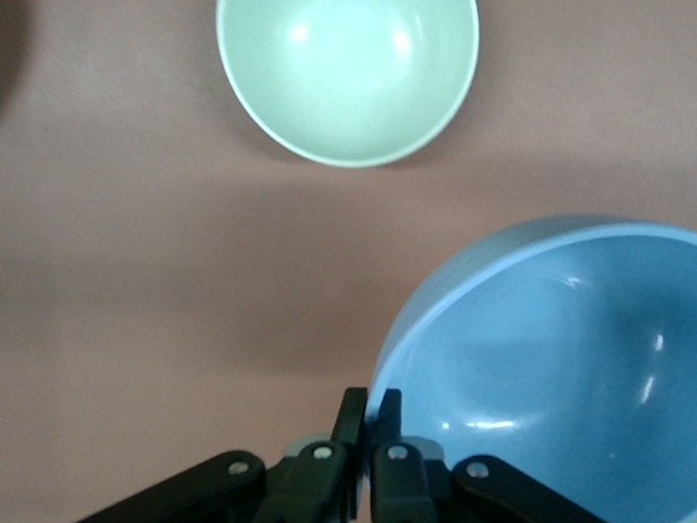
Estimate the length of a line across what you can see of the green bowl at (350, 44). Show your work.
Physical span ≈ 13.4 cm
Opposite edges: (222, 57), (476, 57)
Span in pixels = 476 − 222 = 254 px
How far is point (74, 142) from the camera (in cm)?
30.0
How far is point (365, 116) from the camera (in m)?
0.30
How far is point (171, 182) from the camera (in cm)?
31.2
